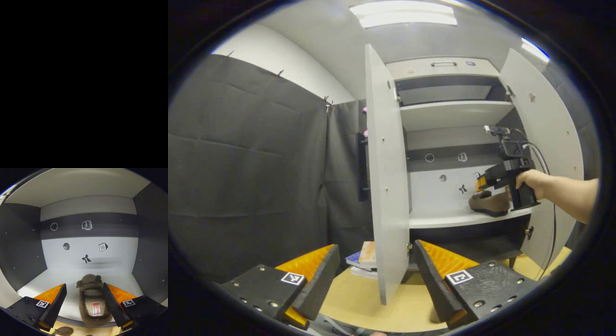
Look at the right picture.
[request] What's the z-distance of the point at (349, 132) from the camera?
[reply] The depth is 115.4 centimetres.
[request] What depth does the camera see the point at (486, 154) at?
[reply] About 64.9 centimetres.
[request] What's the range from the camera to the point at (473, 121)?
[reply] Depth: 63.0 centimetres.
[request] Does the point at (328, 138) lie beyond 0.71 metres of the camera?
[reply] Yes.
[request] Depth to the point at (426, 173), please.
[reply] 72.1 centimetres, roughly.
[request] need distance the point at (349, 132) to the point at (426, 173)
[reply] approx 76.2 centimetres
